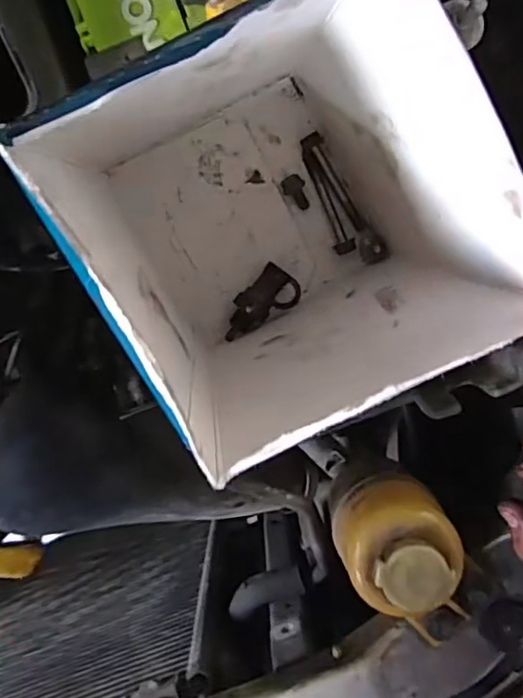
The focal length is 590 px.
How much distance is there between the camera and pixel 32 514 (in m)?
0.393

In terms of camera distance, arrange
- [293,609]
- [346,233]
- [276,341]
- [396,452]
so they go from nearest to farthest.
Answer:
1. [276,341]
2. [346,233]
3. [293,609]
4. [396,452]

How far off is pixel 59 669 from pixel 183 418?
49.1 cm

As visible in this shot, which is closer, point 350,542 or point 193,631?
point 350,542

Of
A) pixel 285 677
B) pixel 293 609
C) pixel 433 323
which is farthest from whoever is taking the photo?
pixel 293 609

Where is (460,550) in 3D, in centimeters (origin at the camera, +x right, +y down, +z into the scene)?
(12.2, 12.2, 37.1)

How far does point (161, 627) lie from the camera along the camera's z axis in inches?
21.28

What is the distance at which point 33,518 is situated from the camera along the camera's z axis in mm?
393

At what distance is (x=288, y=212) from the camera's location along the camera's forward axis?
30.4cm

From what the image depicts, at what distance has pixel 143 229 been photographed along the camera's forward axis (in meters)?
0.297

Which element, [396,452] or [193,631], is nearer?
[193,631]

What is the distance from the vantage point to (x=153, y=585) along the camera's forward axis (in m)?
0.621

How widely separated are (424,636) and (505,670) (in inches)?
2.93

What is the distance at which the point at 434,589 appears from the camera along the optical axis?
0.358 metres

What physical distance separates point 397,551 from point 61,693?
32.9cm

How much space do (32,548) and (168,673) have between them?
0.176 meters

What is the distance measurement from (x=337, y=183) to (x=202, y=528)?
21.69 inches

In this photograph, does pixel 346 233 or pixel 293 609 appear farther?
pixel 293 609

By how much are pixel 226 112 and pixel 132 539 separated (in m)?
0.637

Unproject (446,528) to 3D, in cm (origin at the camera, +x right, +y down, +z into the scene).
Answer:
(11.3, 10.9, 37.1)

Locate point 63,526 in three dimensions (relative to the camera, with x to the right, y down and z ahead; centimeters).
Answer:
(-13.3, 11.8, 40.5)

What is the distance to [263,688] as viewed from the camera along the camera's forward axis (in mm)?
399

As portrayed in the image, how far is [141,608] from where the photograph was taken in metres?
0.588
